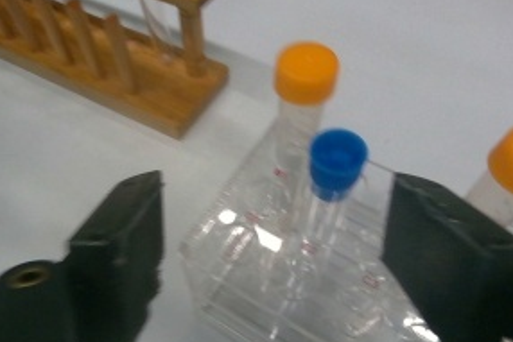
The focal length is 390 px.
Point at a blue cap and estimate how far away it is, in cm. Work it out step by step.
Location: (338, 147)
Edges: (339, 129), (339, 194)
Span in the image = 194 − 129 = 65 px
Actual span ≈ 1.9 cm
Depth = focal length × actual span / span in the image = 390 × 1.9 / 65 = 11.4 cm
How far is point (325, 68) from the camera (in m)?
0.12
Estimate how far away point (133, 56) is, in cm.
28.9
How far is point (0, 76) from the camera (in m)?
0.30
